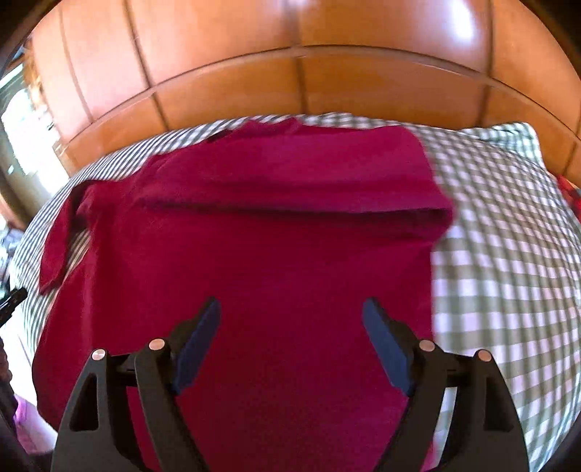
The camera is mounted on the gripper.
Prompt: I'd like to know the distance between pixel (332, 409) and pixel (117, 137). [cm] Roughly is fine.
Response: 94 cm

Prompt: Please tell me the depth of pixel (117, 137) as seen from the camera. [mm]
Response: 561 mm

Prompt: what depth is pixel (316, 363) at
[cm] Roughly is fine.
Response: 14 cm

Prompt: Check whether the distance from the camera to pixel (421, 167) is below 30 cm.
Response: yep

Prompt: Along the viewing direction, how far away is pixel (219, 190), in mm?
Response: 231 mm

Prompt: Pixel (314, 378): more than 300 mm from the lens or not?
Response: nope

